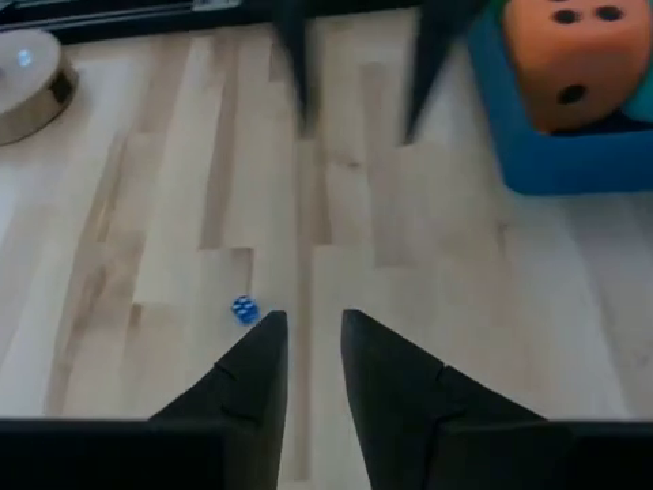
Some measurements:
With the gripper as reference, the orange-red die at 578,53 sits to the right.
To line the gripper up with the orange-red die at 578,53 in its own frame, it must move 78mm up.
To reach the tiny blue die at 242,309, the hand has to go left.
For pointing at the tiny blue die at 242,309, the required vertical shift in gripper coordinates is down.
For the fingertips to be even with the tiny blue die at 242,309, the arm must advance 171mm.
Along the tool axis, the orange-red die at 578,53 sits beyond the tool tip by 214mm.
